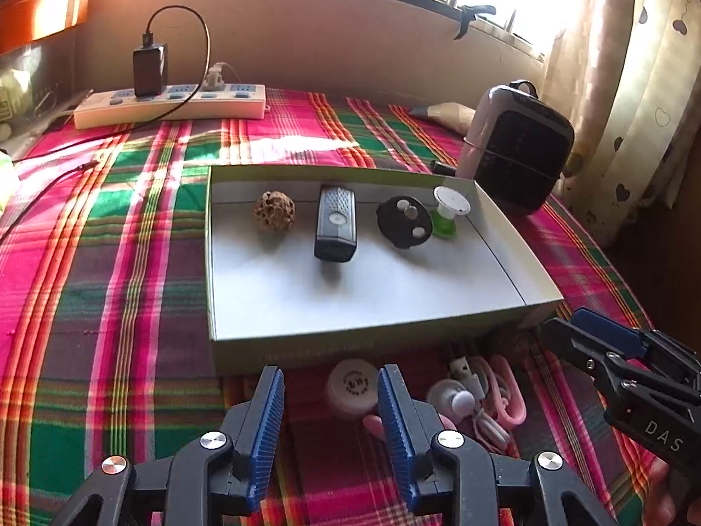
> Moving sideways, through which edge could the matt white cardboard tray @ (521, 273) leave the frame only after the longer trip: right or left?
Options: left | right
left
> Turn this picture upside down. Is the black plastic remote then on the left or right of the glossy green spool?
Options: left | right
right
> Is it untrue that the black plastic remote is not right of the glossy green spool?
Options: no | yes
no
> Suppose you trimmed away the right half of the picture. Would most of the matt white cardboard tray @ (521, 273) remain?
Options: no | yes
no
